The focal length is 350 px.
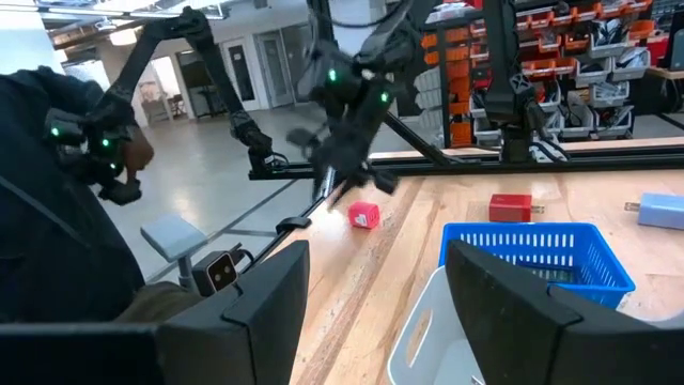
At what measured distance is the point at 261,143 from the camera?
85.3 cm

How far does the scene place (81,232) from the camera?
563mm

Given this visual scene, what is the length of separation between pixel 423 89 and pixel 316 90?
7.852 feet

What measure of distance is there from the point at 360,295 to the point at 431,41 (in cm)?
238.3

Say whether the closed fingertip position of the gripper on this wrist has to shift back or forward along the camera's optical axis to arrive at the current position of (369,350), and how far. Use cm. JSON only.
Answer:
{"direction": "forward", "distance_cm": 21.3}

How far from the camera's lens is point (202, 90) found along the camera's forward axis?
4450 mm

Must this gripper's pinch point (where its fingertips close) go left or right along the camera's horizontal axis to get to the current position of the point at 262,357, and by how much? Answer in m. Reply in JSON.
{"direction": "left", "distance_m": 0.026}

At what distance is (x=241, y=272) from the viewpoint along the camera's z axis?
47.4cm

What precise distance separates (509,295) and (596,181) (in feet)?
2.037

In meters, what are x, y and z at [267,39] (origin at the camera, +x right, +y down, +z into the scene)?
(-1.022, -2.097, 4.622)

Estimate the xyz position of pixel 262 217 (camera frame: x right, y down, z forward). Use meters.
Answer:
(-0.660, 0.187, 2.805)

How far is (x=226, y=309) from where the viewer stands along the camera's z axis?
6.2 cm

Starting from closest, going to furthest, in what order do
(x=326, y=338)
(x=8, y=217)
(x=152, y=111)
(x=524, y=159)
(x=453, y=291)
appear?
(x=453, y=291), (x=326, y=338), (x=8, y=217), (x=524, y=159), (x=152, y=111)

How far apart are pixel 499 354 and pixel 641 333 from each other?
0.121ft

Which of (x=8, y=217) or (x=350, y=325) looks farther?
(x=8, y=217)

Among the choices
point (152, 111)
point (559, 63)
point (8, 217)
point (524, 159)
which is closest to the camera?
point (8, 217)

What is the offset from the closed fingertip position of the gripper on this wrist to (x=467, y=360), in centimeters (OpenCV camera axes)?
(9.5, 12.3, 18.2)

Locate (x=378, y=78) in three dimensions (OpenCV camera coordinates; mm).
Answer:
(48, -157, 465)

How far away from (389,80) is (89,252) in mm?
560

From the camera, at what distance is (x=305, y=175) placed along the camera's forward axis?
83.6 centimetres

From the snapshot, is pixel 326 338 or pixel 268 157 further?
pixel 268 157

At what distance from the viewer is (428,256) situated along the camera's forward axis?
44.6 cm

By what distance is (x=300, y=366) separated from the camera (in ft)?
1.045

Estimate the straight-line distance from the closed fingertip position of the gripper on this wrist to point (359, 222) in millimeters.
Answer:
437

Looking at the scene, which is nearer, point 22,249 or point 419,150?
point 22,249

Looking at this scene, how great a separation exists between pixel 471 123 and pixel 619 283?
232.5 centimetres

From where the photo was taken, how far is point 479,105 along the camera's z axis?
2.340 metres
